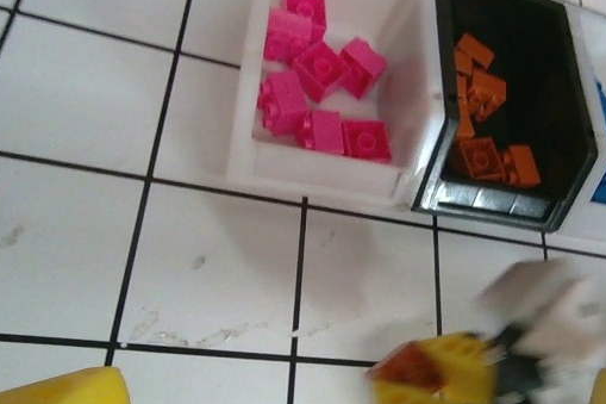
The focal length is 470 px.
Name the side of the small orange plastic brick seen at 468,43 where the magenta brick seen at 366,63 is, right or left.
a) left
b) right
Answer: a
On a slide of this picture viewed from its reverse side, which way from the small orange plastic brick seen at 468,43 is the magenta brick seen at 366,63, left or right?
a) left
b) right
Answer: b
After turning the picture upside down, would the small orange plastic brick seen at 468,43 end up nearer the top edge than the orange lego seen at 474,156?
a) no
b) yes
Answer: a
